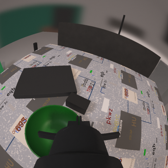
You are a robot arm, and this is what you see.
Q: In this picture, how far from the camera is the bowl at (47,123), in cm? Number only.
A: 18.3
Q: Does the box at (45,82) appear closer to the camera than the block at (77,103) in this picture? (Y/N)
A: N
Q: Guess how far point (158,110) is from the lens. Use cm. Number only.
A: 28.1
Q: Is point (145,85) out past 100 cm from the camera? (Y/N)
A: N
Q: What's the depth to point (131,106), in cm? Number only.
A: 27.8
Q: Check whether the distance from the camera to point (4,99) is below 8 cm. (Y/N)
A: N
